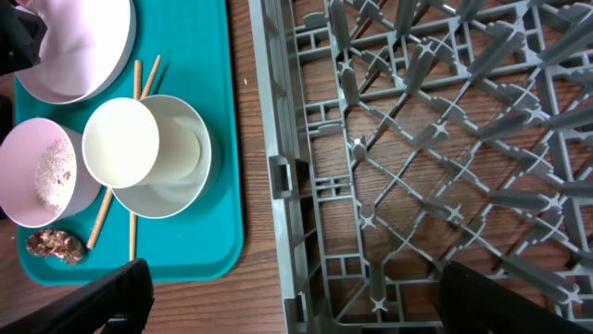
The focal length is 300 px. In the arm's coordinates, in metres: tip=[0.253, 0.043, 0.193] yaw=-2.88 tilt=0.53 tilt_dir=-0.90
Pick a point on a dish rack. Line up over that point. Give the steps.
Dish rack: at (427, 129)
Spot straight below the gripper: (341, 212)
Error right in the picture ≈ 0.064 m
Error up in the picture ≈ 0.066 m
Picture right, in the arm's axes = (cos(yaw), sin(yaw)) = (cos(-2.88), sin(-2.88)) = (-0.966, -0.259)
Picture up, in the arm's axes = (-sin(yaw), cos(yaw)) = (0.259, -0.966)
Move = error right × picture right + error up × picture up = 0.064 × (-0.966, -0.259) + 0.066 × (0.259, -0.966) = (-0.045, -0.080) m
Goal = tip + move = (0.253, 0.043) + (-0.045, -0.080) = (0.208, -0.037) m
Distance to move = √((-0.045)² + (-0.080)²) = 0.092 m
Already lined up (within 0.02 m)? 0.092 ≥ 0.02, so no
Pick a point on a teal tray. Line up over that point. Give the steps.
Teal tray: at (190, 242)
Spot straight below the gripper: (341, 212)
Error right in the picture ≈ -0.163 m
Error up in the picture ≈ -0.037 m
Picture right, in the arm's axes = (cos(yaw), sin(yaw)) = (cos(-2.88), sin(-2.88)) = (-0.966, -0.259)
Picture up, in the arm's axes = (-sin(yaw), cos(yaw)) = (0.259, -0.966)
Move = error right × picture right + error up × picture up = -0.163 × (-0.966, -0.259) + (-0.037) × (0.259, -0.966) = (0.148, 0.078) m
Goal = tip + move = (0.253, 0.043) + (0.148, 0.078) = (0.401, 0.121) m
Distance to move = √(0.148² + 0.078²) = 0.167 m
Already lined up (within 0.02 m)? 0.167 ≥ 0.02, so no
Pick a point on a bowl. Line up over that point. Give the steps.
Bowl: at (38, 133)
Spot straight below the gripper: (341, 212)
Error right in the picture ≈ -0.344 m
Error up in the picture ≈ 0.085 m
Picture right, in the arm's axes = (cos(yaw), sin(yaw)) = (cos(-2.88), sin(-2.88)) = (-0.966, -0.259)
Picture up, in the arm's axes = (-sin(yaw), cos(yaw)) = (0.259, -0.966)
Move = error right × picture right + error up × picture up = -0.344 × (-0.966, -0.259) + 0.085 × (0.259, -0.966) = (0.354, 0.007) m
Goal = tip + move = (0.253, 0.043) + (0.354, 0.007) = (0.607, 0.050) m
Distance to move = √(0.354² + 0.007²) = 0.354 m
Already lined up (within 0.02 m)? 0.354 ≥ 0.02, so no
